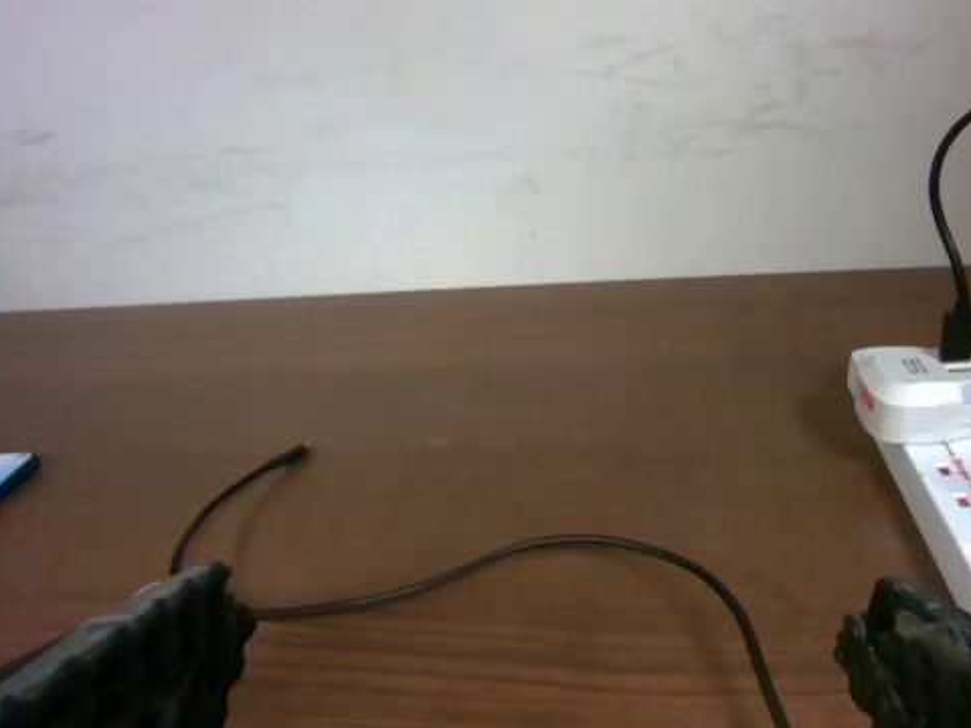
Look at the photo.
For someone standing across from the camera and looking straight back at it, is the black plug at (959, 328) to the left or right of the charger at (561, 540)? left
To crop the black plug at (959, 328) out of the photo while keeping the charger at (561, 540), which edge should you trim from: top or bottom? top
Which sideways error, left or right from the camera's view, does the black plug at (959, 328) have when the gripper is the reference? right
